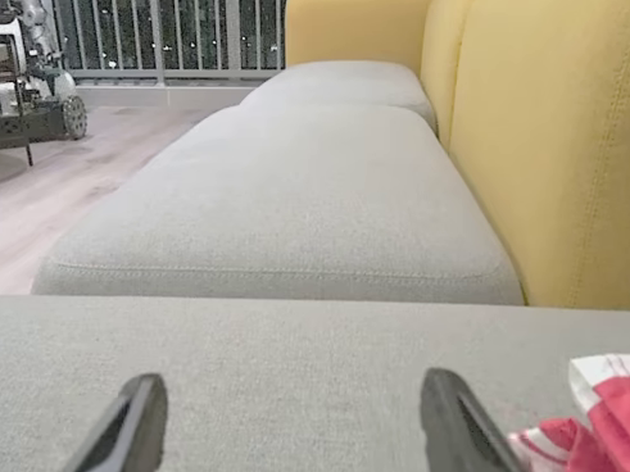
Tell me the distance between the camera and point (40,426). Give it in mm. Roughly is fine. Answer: Approximately 323mm.
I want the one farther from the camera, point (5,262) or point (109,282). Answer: Point (5,262).
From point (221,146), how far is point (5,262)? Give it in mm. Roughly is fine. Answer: Approximately 804mm.
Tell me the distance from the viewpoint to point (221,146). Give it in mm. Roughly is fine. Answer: Approximately 1050mm.
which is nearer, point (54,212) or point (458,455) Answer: Point (458,455).
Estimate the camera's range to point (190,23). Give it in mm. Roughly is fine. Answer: Approximately 3694mm.
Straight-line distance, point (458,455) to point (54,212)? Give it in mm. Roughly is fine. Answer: Approximately 1968mm.
